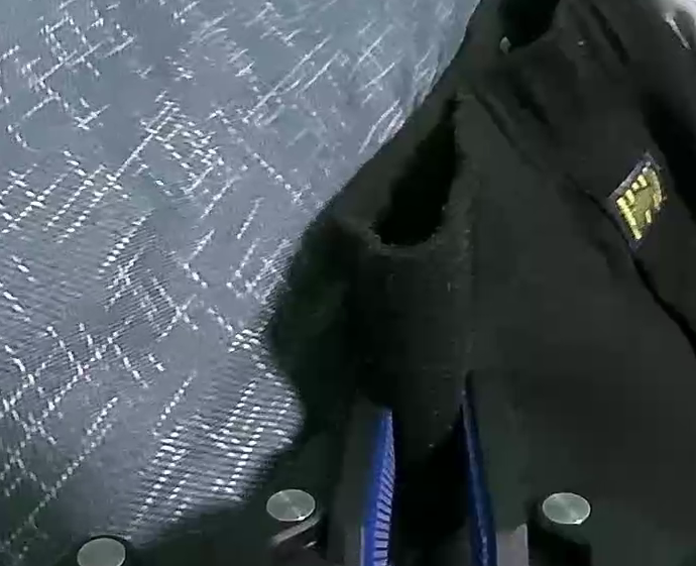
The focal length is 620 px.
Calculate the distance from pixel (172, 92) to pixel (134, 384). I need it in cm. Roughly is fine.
7 cm
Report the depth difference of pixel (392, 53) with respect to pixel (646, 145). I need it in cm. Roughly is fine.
-5 cm
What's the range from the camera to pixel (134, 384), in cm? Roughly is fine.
11 cm
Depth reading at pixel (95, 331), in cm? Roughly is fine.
10 cm
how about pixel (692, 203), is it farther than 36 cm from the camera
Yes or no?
no
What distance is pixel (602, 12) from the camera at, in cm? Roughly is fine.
23 cm
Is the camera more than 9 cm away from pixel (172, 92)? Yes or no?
yes
